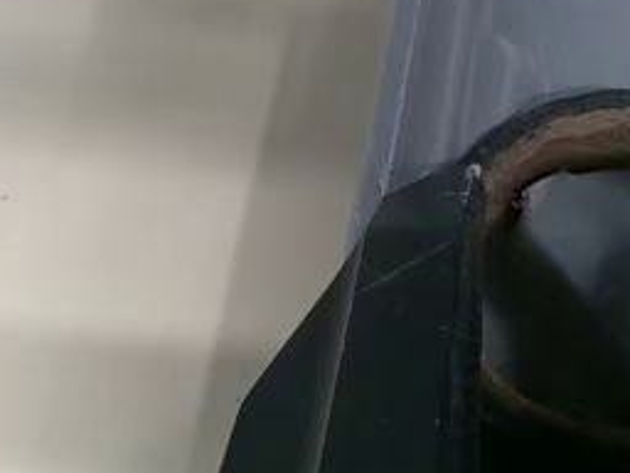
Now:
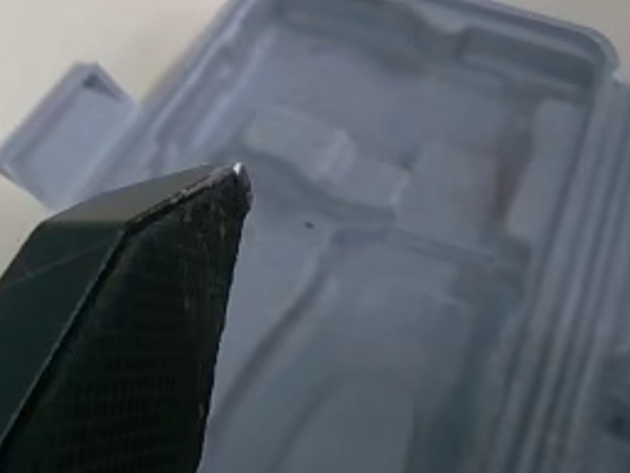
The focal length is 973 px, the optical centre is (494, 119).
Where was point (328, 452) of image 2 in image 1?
out of view
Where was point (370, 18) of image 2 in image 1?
out of view
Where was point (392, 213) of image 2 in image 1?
out of view
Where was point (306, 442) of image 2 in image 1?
out of view
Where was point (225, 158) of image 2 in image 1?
out of view
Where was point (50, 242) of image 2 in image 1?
on the gripper
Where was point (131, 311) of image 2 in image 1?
on the gripper
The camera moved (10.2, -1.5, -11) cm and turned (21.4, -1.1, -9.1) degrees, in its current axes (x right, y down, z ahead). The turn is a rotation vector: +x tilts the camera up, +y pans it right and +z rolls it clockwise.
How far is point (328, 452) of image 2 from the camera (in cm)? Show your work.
Match in image 1: out of view, so can't triangulate
Depth ≈ 21.0 cm
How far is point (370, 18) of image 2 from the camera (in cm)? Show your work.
Match in image 1: out of view, so can't triangulate
Depth ≈ 30.7 cm
